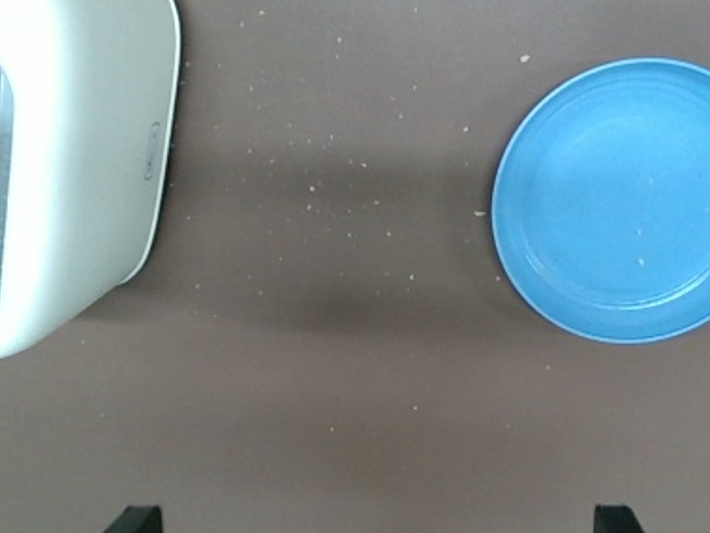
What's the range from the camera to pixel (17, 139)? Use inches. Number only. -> 14.2
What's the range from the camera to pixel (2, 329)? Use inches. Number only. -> 15.5
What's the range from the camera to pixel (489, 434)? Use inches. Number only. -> 22.3
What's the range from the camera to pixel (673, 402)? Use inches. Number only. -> 21.3
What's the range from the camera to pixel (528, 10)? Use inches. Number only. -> 18.4
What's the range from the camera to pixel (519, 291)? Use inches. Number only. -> 19.7
